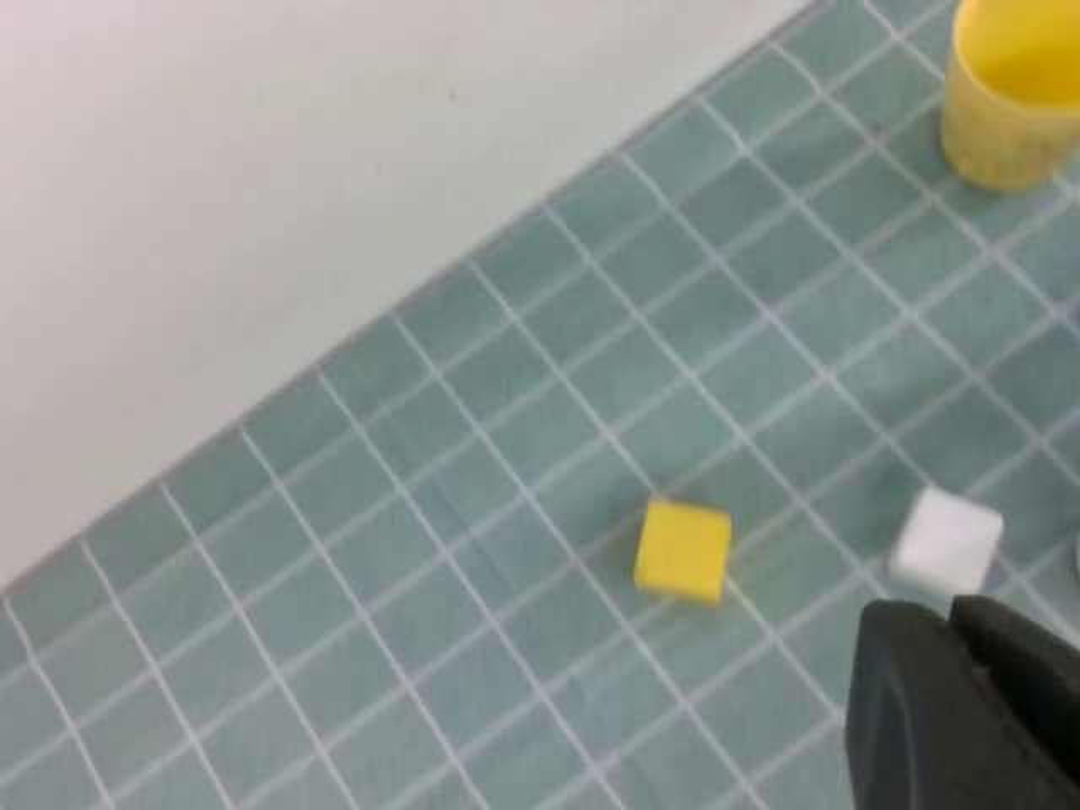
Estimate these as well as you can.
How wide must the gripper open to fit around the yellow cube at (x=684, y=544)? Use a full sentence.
The breadth of the yellow cube at (x=684, y=544) is about 0.036 m.

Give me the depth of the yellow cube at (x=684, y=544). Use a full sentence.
In this image, the depth of the yellow cube at (x=684, y=544) is roughly 0.432 m.

